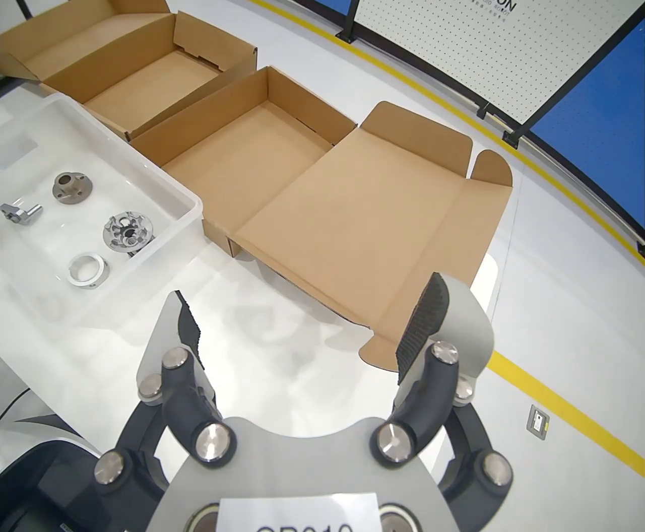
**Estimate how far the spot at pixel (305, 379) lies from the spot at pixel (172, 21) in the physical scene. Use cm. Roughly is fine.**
roughly 75 centimeters

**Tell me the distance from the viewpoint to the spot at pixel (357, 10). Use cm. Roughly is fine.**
Its depth is about 142 centimeters.

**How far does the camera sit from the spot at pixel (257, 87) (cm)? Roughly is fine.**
Its depth is about 45 centimeters.

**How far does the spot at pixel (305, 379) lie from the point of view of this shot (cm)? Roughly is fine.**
Close to 32 centimeters.

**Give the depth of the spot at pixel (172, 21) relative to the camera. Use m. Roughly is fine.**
Approximately 0.47 meters.

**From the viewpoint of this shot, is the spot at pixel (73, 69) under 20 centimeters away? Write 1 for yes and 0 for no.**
0

